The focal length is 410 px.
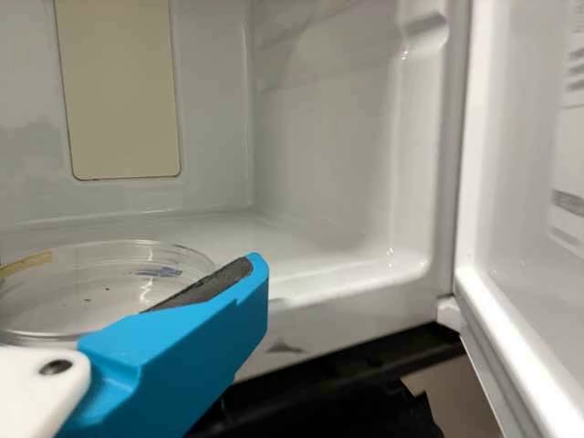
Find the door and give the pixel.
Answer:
(511, 201)

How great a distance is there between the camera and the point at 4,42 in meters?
0.293
